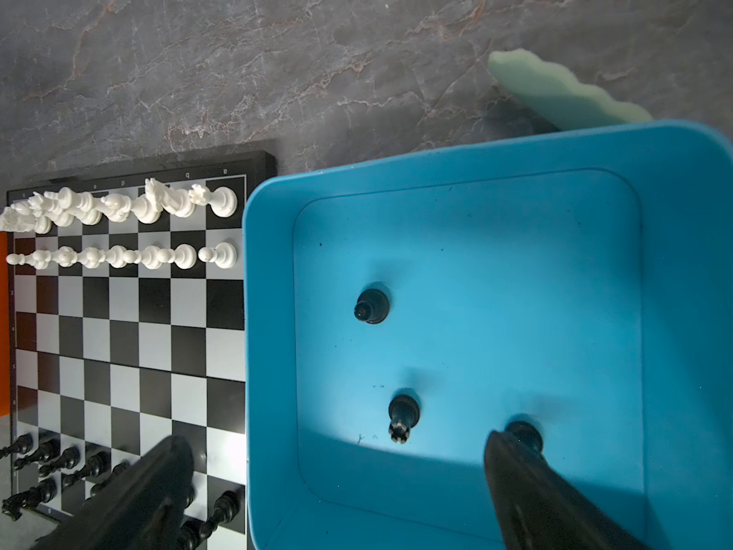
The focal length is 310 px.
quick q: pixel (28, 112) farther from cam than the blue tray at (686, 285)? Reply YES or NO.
YES
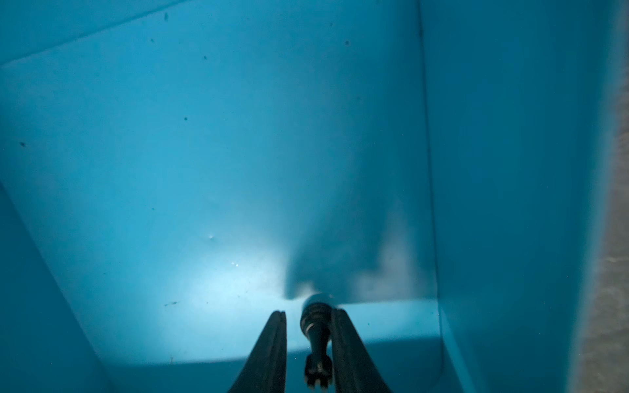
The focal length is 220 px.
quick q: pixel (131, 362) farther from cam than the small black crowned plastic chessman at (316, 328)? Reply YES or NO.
YES
